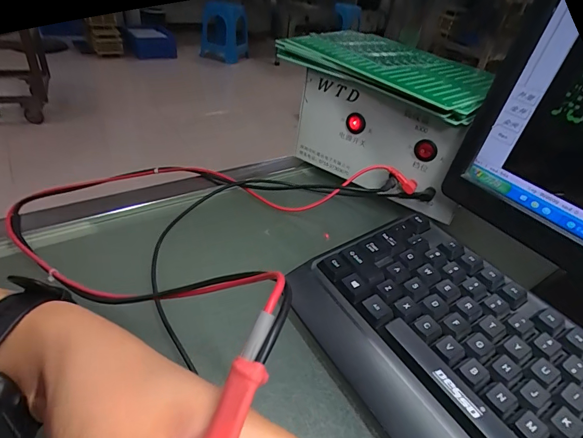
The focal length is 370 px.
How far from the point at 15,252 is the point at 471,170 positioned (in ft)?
1.305

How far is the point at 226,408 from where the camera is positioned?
0.435ft

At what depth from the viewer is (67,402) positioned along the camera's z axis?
0.136m

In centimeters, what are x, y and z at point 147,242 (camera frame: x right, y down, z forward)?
(-13.8, 2.2, 35.5)

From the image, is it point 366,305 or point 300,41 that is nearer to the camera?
point 366,305

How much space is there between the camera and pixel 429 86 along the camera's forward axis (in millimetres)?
342

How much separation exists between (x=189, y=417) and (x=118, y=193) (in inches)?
12.39

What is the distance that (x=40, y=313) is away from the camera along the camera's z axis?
16.8 centimetres

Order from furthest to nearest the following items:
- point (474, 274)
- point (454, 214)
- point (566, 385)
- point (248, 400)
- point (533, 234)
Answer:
point (454, 214) → point (533, 234) → point (474, 274) → point (566, 385) → point (248, 400)

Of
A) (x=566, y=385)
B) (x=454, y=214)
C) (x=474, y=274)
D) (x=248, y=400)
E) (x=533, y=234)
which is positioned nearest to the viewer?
(x=248, y=400)

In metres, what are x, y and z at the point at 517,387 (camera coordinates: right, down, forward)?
(0.137, 0.102, 0.225)

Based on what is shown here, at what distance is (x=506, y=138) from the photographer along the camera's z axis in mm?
302

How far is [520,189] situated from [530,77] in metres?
0.086

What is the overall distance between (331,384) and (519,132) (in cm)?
24.3

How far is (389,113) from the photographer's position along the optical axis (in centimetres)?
38.0

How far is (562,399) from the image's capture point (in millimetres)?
220

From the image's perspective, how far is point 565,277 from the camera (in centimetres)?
33.3

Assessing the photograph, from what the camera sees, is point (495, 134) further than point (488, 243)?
No

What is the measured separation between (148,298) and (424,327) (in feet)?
0.625

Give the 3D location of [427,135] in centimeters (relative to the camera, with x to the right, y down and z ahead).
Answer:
(13.5, -8.3, 36.8)

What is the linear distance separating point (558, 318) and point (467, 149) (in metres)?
0.151

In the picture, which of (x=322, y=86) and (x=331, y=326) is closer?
(x=331, y=326)

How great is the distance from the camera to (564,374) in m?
0.232
